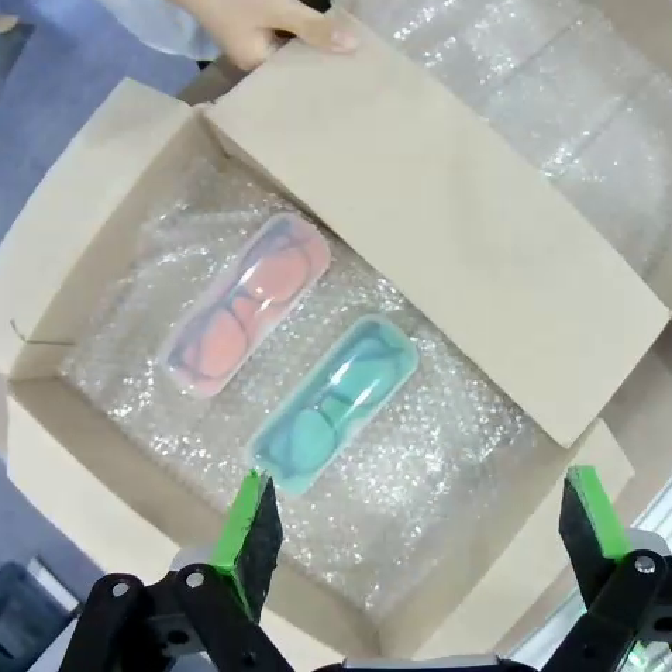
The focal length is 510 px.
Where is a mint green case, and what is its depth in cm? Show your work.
Location: (372, 358)
Edge pixels: (305, 377), (362, 429)
Apparent size = sqrt((362 - 305)^2 + (429 - 377)^2) = 77 px
Real size: about 6.1 cm
Distance = focal length * real size / apparent size = 510 * 6.1 / 77 = 40.4 cm
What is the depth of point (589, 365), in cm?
33.5
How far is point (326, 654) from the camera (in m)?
0.319
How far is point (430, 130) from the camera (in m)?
0.328
